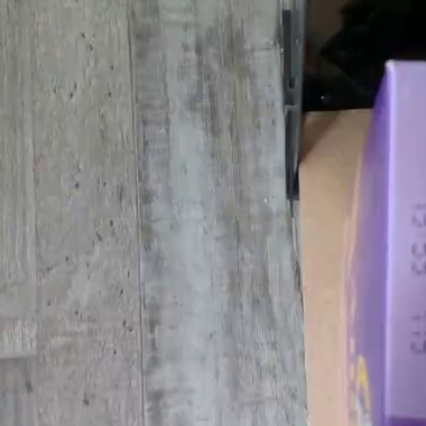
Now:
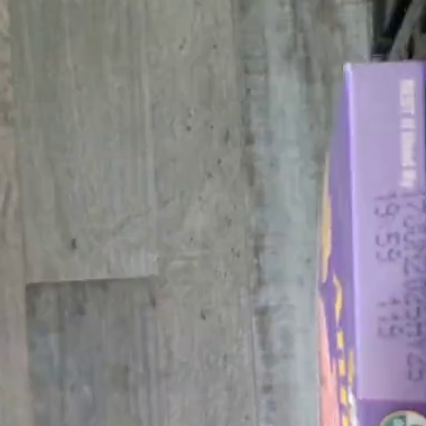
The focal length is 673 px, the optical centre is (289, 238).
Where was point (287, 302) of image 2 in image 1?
[185, 384]
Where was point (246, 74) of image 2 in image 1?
[143, 125]
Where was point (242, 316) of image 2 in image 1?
[133, 401]
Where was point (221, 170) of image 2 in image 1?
[113, 232]
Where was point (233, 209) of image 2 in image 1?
[126, 276]
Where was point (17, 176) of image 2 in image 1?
out of view
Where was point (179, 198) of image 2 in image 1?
[64, 264]
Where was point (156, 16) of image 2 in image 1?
[43, 60]
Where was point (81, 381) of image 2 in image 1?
out of view
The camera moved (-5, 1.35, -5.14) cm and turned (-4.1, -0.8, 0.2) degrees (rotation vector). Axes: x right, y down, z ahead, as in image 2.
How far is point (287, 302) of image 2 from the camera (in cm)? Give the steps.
Same point in image 1: (185, 384)
Lens distortion: small
Corrected for the turn = (185, 384) rotated by (4.1, 0.8, -0.2) degrees = (196, 334)
Parallax in x = 196 - 287 = -91 px
Pixels from centre = 196 - 289 = -93 px
Depth = (focal length * move right - pixels from centre * move ahead) / parallax = (673 * (-5) - (-93) * (-5.14)) / (-91) = (-3365 - 478.02) / (-91) = -3843.02 / (-91) = 42.2 cm
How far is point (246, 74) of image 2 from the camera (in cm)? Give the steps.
Same point in image 1: (143, 125)
Lens distortion: small
Corrected for the turn = (143, 125) rotated by (4.1, 0.8, -0.2) degrees = (150, 76)
Parallax in x = 150 - 246 = -96 px
Pixels from centre = 150 - 289 = -139 px
Depth = (focal length * move right - pixels from centre * move ahead) / parallax = (673 * (-5) - (-139) * (-5.14)) / (-96) = (-3365 - 714.46) / (-96) = -4079.46 / (-96) = 42.5 cm
